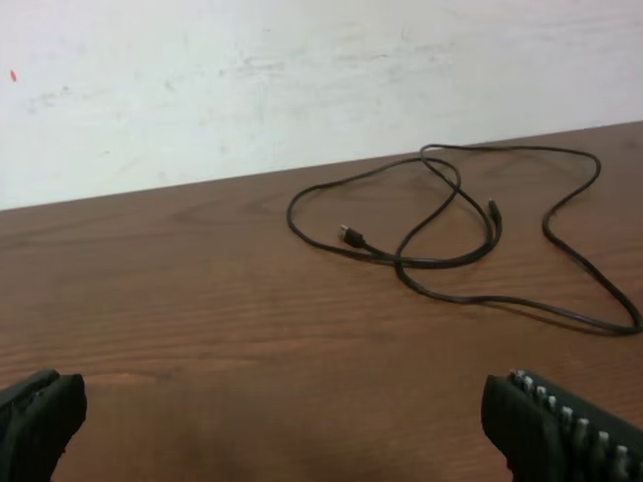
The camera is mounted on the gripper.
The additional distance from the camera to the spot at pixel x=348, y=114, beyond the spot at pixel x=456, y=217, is 4 inches.
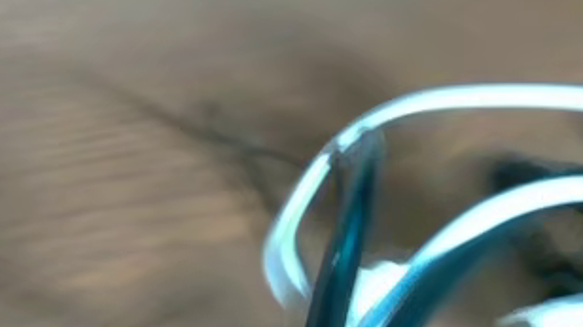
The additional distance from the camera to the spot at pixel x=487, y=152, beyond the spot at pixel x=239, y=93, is 3 inches.
